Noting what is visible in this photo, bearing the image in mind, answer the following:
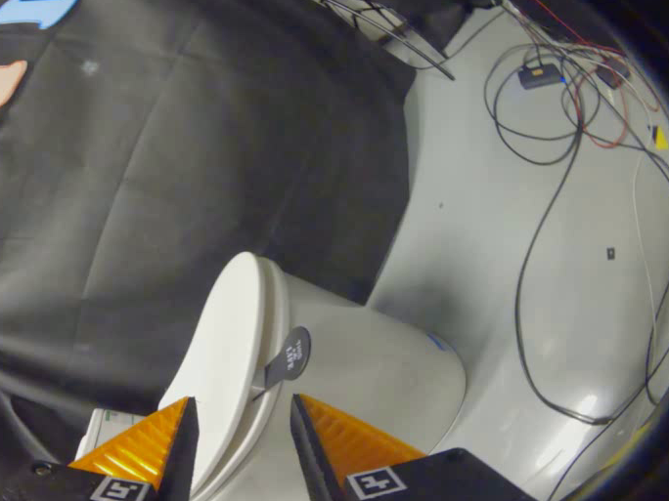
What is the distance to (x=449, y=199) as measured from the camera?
59.1 centimetres

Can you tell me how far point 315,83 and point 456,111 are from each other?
324mm

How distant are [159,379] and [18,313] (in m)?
0.406

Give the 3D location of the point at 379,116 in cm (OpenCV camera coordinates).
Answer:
(11.9, -34.0, 64.9)

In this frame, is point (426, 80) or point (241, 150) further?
point (426, 80)

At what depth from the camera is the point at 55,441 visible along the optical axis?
0.336 metres

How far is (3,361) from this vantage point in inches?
15.90

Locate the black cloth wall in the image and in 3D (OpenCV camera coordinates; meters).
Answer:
(199, 146), at (-0.236, -0.225, 0.510)

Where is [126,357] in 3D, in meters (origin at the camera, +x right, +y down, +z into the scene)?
(-0.449, 0.283, 0.553)

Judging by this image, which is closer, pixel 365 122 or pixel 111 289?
pixel 111 289

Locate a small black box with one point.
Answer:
[539,75]

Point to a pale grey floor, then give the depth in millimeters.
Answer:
(492, 224), 478 millimeters

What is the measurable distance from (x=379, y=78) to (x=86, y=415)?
3.832 feet

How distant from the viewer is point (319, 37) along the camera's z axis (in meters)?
0.556

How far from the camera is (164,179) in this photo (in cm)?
50.2

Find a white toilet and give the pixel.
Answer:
[394,375]

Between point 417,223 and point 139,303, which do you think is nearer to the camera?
point 139,303

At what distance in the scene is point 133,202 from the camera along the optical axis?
0.491m

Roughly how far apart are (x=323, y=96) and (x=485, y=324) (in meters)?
0.560

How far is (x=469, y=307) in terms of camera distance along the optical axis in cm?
45.7

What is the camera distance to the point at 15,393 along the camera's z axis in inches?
14.48
